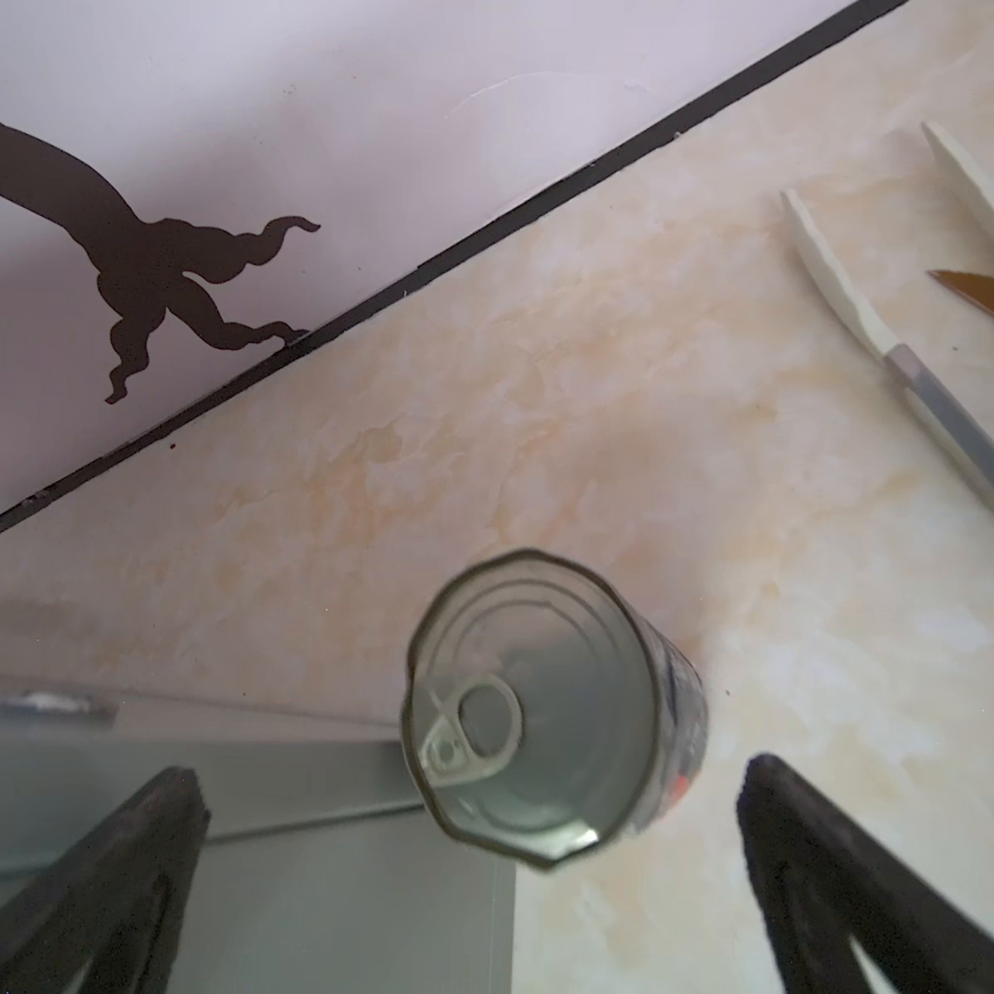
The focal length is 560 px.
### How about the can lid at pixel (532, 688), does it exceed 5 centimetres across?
Yep.

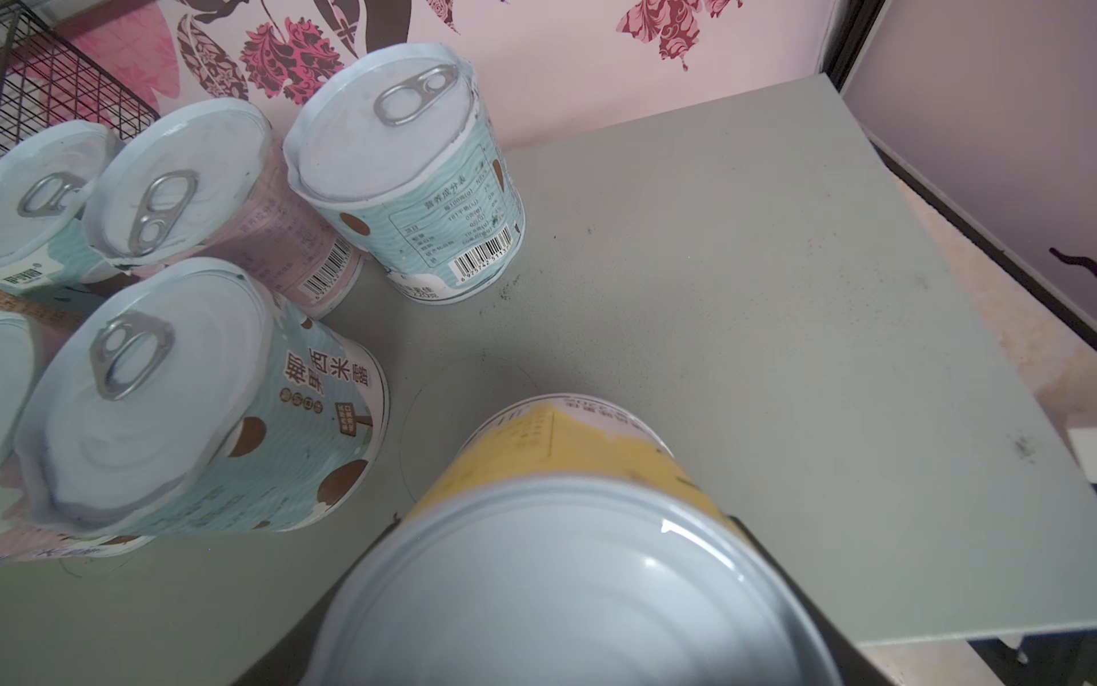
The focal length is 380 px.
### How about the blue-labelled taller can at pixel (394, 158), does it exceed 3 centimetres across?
Yep.

